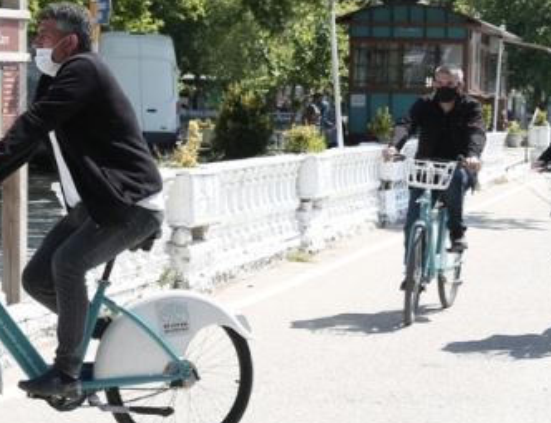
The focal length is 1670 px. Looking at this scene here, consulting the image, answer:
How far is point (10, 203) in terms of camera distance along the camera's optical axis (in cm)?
1036

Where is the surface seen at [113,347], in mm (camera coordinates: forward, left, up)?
(7071, 685, -576)

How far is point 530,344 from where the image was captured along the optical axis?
35.3 feet

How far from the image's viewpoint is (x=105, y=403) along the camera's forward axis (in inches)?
280

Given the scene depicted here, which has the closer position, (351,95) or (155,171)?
(155,171)

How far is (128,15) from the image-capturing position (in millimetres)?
34812

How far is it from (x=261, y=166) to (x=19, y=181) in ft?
17.5

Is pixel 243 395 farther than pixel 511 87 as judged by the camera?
No

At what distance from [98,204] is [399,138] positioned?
19.8 feet

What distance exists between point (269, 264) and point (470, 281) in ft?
6.47

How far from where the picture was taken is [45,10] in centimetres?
704

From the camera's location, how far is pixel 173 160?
21.9 meters

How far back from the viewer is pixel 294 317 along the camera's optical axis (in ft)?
39.0

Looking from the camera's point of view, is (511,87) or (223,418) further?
(511,87)

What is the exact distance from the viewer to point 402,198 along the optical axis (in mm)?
21861

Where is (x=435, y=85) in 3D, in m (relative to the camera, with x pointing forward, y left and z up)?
(12.40, -1.18, 0.93)

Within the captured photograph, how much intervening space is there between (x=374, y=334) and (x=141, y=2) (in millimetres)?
23613

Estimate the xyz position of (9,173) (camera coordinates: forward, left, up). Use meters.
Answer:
(6.79, 1.08, 0.15)

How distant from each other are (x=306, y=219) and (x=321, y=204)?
0.60m

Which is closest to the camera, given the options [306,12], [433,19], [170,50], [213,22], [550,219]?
[550,219]

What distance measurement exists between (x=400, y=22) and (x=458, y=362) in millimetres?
44705

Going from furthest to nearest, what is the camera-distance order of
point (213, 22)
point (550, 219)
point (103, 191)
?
point (213, 22), point (550, 219), point (103, 191)

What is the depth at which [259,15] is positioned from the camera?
2666 centimetres
